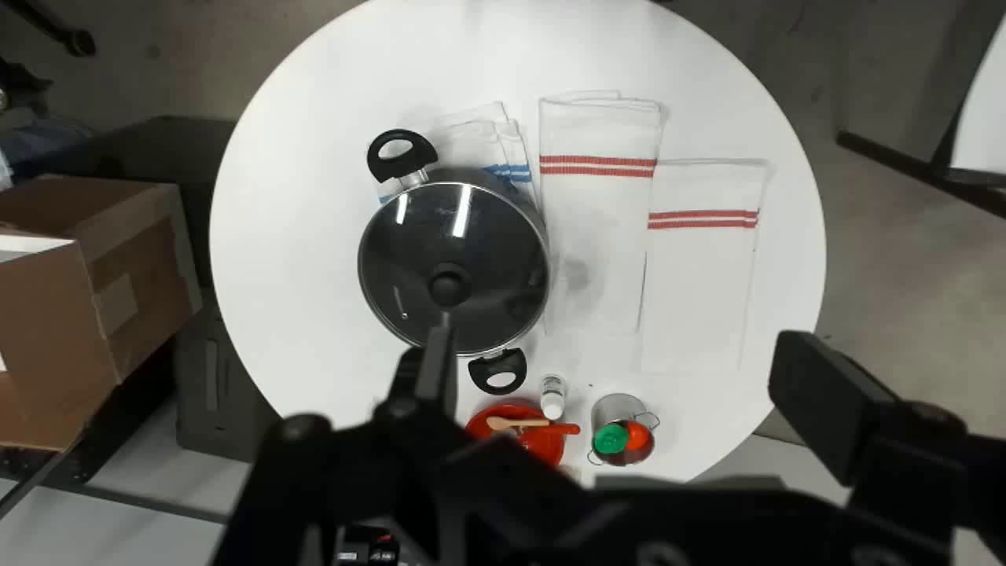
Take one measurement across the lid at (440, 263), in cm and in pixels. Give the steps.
Physical size ≈ 24.4 cm
Edge pixels: (360, 245), (547, 287)
Size in the image = √((547 - 360)² + (287 - 245)²) = 192 px
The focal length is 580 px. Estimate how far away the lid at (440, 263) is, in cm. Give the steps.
Distance = focal length × physical size / size in the image = 580 × 24.4 / 192 = 73.7 cm
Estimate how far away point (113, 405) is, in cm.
133.6
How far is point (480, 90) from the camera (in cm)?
73.3
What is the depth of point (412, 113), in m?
0.76
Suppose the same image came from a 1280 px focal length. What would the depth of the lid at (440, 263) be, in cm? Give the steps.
Distance = focal length × physical size / size in the image = 1280 × 24.4 / 192 = 162.7 cm
